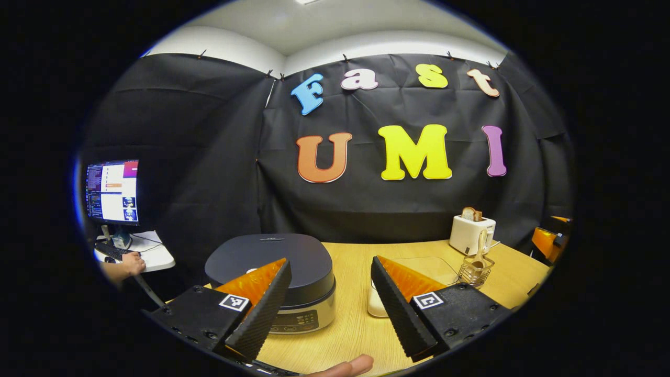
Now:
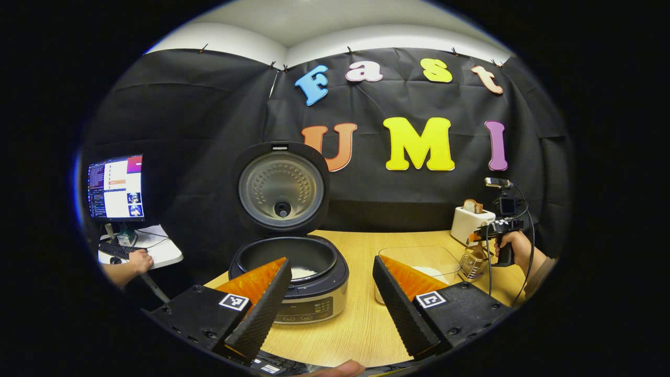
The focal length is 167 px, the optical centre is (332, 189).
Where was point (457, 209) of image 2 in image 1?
[456, 218]
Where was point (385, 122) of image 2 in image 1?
[380, 131]
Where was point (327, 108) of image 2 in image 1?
[322, 117]
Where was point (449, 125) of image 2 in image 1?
[446, 132]
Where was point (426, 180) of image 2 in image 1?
[423, 190]
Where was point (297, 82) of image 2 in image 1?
[293, 92]
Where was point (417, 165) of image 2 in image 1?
[414, 174]
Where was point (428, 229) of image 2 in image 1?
[425, 239]
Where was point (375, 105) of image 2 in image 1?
[370, 114]
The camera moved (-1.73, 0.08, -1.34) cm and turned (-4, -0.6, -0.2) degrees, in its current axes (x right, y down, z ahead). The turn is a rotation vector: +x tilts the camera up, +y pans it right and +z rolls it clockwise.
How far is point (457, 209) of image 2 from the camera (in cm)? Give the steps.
Same point in image 1: (456, 218)
Lens distortion: too large to triangulate
Depth by eye ≈ 58.0 cm
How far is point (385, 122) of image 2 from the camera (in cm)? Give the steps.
Same point in image 1: (380, 131)
Lens distortion: too large to triangulate
Depth by eye ≈ 70.8 cm
